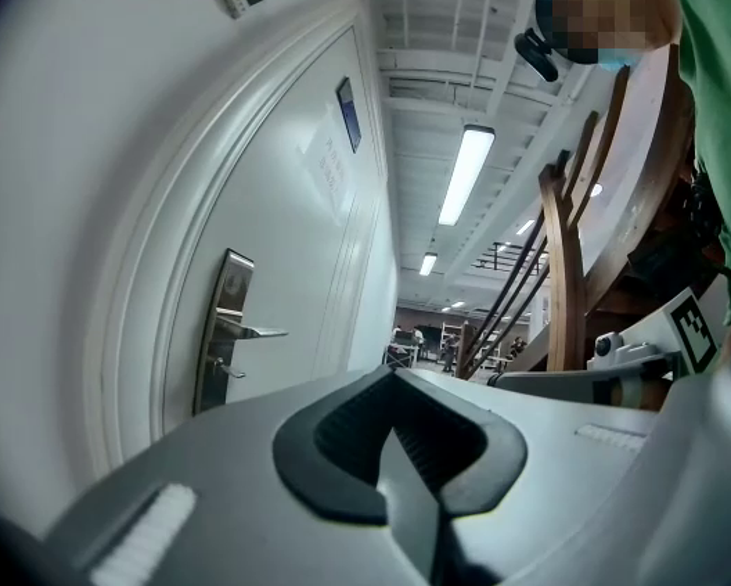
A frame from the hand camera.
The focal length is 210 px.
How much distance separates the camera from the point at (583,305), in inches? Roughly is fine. 30
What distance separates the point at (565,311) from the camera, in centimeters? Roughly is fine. 77
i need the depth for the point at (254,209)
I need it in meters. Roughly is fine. 0.45
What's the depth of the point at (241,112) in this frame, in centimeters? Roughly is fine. 32
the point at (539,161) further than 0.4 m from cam yes
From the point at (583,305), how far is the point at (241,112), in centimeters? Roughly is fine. 153
